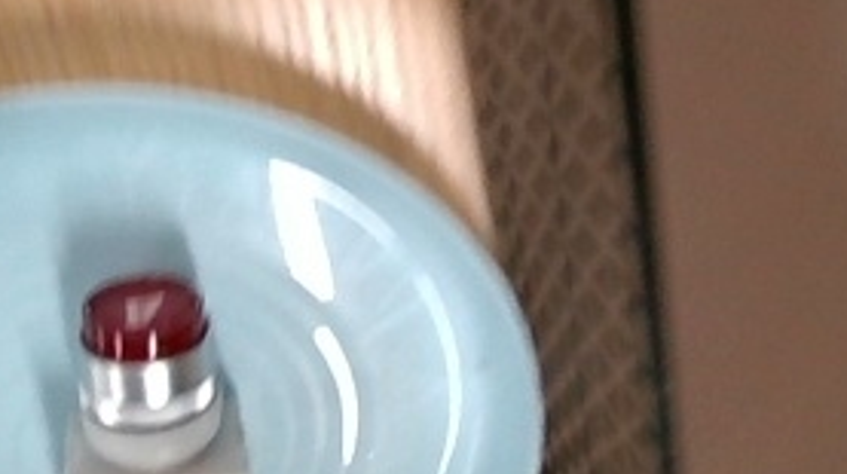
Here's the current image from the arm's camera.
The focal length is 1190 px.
### Please check if the red button's width goes beyond 6cm. Return JSON.
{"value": false}

### Find the depth of the red button. Report lengths in cm. A rough figure will do. Return JSON.
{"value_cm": 25}

